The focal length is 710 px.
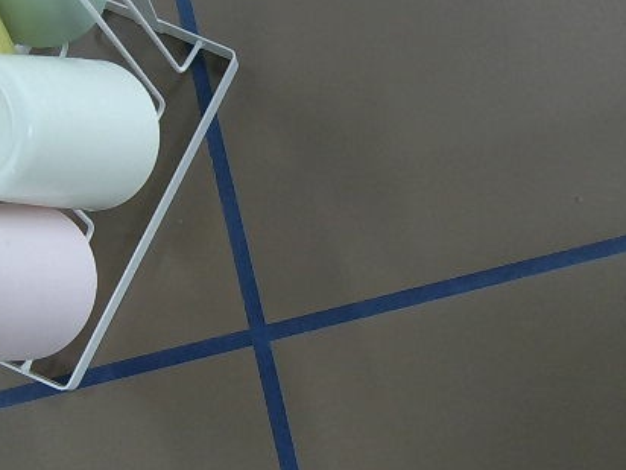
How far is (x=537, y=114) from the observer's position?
439mm

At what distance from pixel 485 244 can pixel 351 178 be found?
0.09m

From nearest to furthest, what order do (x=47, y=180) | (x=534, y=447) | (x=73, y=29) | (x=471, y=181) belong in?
(x=47, y=180) < (x=73, y=29) < (x=534, y=447) < (x=471, y=181)

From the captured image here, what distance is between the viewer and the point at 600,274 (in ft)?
1.36

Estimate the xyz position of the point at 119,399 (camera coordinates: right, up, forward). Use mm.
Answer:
(-111, -94, 405)

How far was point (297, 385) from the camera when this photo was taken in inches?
15.95

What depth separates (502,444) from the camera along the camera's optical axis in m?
0.40

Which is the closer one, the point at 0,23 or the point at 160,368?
the point at 0,23

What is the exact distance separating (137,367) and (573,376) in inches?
9.85

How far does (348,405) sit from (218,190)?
149 mm

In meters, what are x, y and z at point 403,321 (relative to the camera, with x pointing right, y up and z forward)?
(0.053, -0.051, 0.412)

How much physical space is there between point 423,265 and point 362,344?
0.194 feet

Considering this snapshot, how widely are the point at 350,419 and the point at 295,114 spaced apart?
18.6 cm

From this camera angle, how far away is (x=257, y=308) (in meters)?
0.41

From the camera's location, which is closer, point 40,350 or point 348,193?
point 40,350

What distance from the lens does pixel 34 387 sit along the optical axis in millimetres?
407

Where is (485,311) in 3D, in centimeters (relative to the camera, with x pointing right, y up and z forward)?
(10.1, -4.4, 41.2)

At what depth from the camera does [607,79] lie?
1.453 feet

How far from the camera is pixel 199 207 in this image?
0.43m

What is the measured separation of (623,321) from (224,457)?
0.24 metres

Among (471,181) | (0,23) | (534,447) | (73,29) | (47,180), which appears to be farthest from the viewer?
(471,181)

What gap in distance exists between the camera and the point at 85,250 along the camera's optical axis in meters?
0.33

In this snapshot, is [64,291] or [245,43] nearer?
[64,291]
